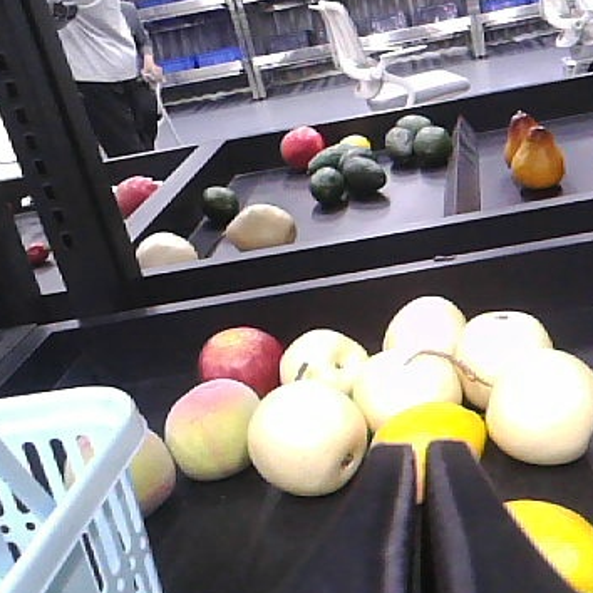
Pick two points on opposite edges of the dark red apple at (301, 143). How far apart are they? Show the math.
Real size ≈ 7.8 cm
Edges: (286, 162), (313, 130)
Apparent size = √((313 - 286)² + (162 - 130)²) = 42 px
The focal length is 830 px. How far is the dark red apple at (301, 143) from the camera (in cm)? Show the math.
Distance from the camera = focal length × real size / apparent size = 830 × 7.8 / 42 = 154.1 cm
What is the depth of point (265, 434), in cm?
58.7
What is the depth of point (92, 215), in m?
0.84
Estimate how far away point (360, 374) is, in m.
0.65
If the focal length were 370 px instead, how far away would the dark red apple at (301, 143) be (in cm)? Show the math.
Distance from the camera = focal length × real size / apparent size = 370 × 7.8 / 42 = 68.7 cm
